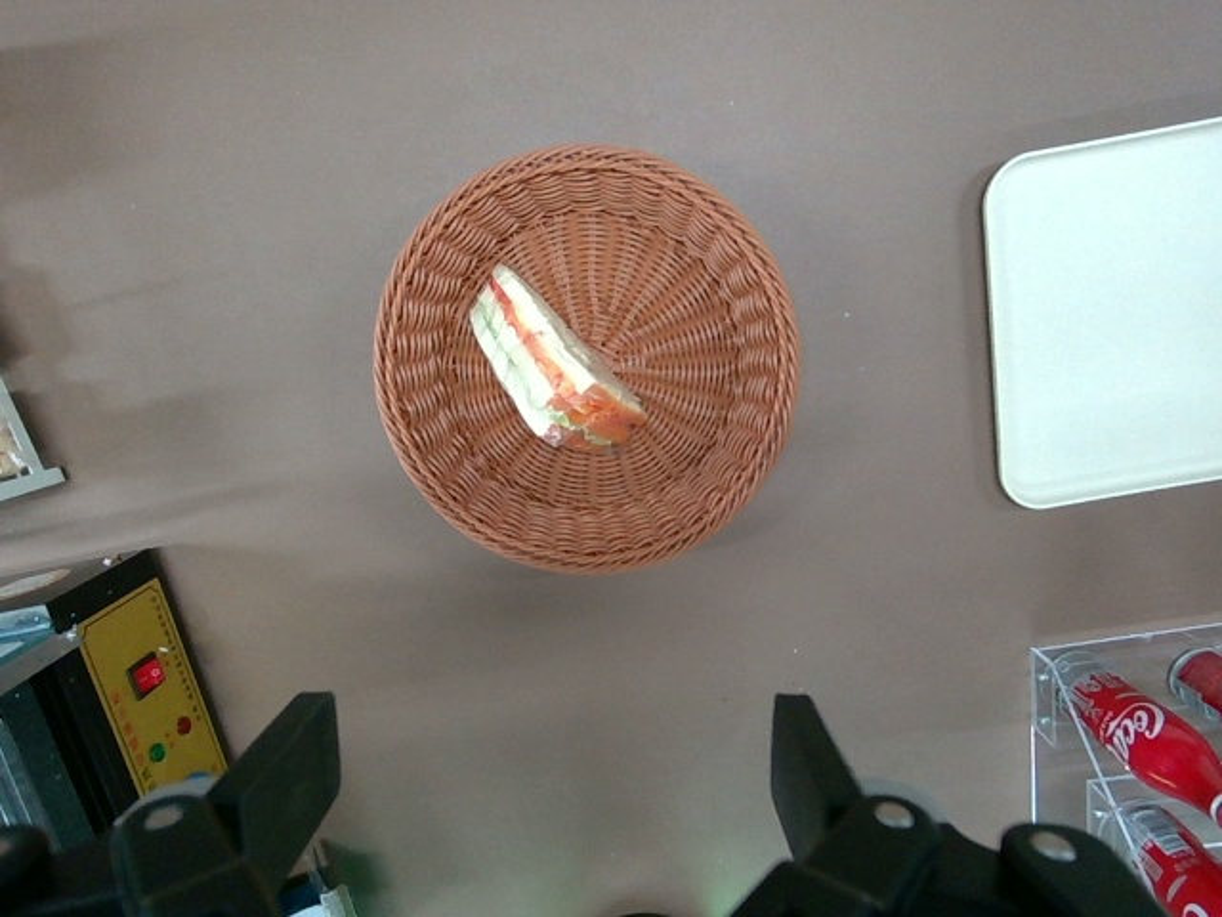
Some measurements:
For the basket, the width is 11.3 in.
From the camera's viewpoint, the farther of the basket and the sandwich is the basket.
